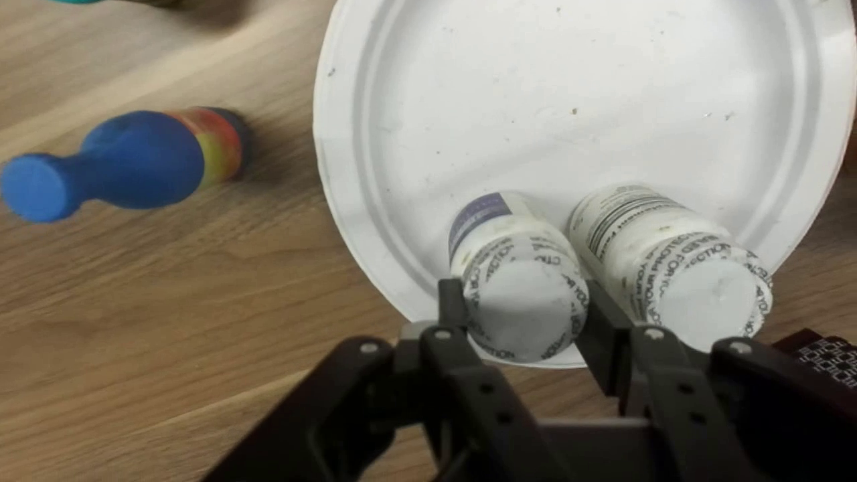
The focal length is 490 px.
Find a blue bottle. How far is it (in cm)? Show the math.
Pixel: (156, 154)
Endpoints: (118, 116), (130, 208)
Apparent size = sqrt((130 - 118)**2 + (208 - 116)**2) = 93 px
Actual size ~ 3.0 cm
Distance from the camera = focal length * actual size / apparent size = 490 * 3.0 / 93 = 15.8 cm
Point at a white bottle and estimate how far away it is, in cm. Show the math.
Pixel: (513, 260)
Endpoints: (464, 292), (576, 258)
Apparent size = sqrt((576 - 464)**2 + (292 - 258)**2) = 117 px
Actual size ~ 3.5 cm
Distance from the camera = focal length * actual size / apparent size = 490 * 3.5 / 117 = 14.7 cm
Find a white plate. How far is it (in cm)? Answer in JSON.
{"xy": [549, 99], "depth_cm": 21.5}
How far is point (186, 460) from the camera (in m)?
0.28
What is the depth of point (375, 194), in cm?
21.5
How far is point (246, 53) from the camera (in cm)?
21.3
